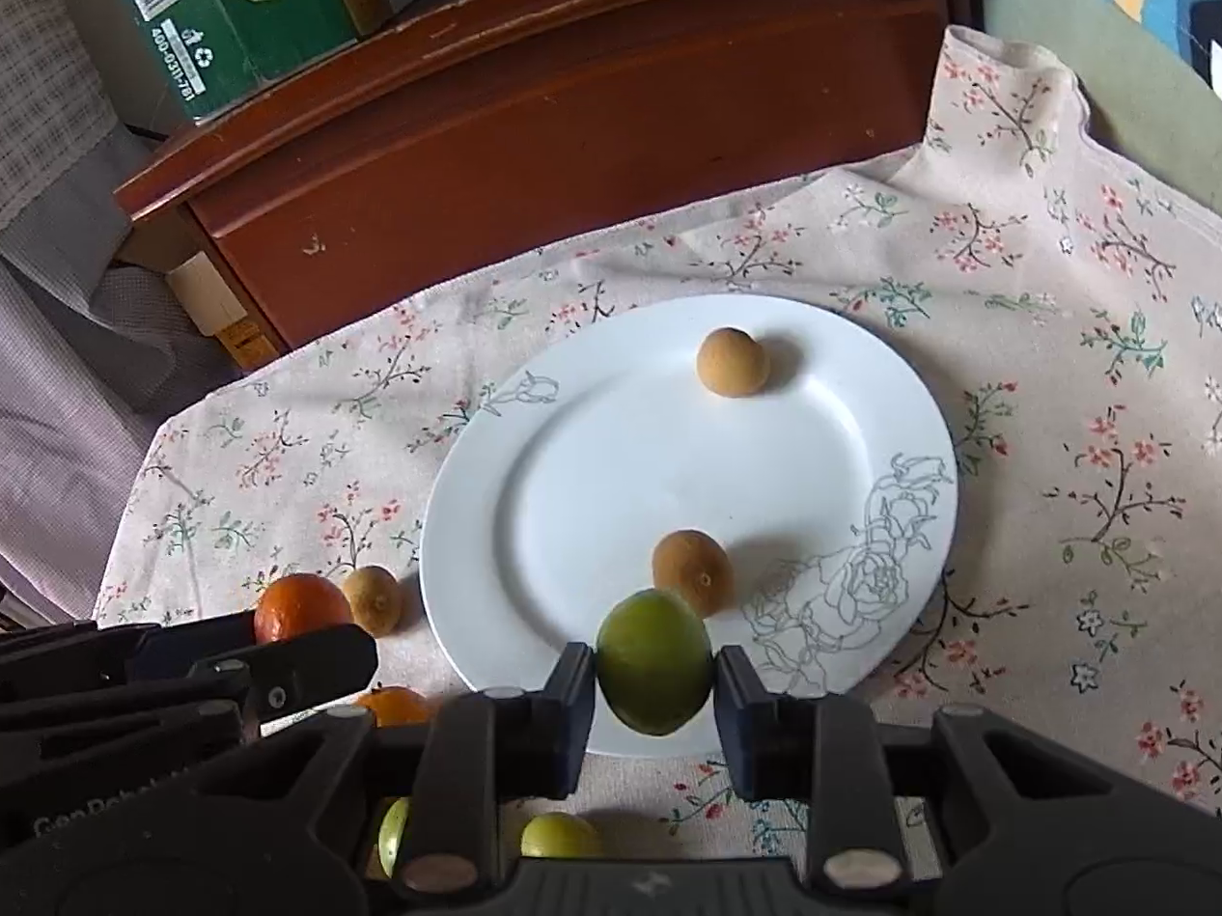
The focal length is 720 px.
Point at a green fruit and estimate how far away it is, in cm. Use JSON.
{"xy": [651, 647], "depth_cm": 13.6}
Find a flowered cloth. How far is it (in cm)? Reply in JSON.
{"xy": [1187, 577], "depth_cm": 19.1}
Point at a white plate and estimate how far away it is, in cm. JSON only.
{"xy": [822, 482], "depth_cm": 25.8}
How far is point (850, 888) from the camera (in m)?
0.055
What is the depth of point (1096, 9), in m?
0.197
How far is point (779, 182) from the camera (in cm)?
36.4
